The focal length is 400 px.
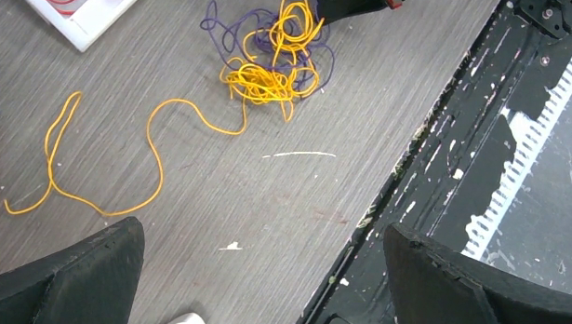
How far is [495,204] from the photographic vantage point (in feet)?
1.534

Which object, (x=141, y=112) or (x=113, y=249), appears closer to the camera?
(x=113, y=249)

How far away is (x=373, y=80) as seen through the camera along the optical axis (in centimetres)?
45.4

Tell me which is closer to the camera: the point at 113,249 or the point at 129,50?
the point at 113,249

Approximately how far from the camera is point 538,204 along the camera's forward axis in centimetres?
47.8

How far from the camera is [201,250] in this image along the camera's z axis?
402 mm

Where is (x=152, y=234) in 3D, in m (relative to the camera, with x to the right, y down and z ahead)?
(-0.134, 0.072, 0.394)

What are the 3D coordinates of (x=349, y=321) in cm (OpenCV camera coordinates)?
(6.7, 17.1, 42.5)

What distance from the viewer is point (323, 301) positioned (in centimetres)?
42.2

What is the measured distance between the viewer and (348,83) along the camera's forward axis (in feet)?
1.470

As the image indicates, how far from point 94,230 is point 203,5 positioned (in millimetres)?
256

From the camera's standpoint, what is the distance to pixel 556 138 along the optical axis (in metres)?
0.491

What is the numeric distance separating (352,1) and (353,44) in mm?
65

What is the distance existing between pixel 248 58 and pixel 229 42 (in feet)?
0.089

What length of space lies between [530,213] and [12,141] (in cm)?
56.4

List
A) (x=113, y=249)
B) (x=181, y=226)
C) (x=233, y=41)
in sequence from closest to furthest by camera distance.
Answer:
(x=113, y=249), (x=181, y=226), (x=233, y=41)

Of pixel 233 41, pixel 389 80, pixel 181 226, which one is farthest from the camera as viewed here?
pixel 389 80

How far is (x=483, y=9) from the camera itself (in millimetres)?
489

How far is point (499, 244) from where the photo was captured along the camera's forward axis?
0.464 meters

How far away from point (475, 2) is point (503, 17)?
1.55 inches

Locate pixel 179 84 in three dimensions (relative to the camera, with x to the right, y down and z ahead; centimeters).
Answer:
(-10.9, -7.9, 41.2)

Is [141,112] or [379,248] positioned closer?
[141,112]

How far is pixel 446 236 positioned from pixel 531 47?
25.1 centimetres
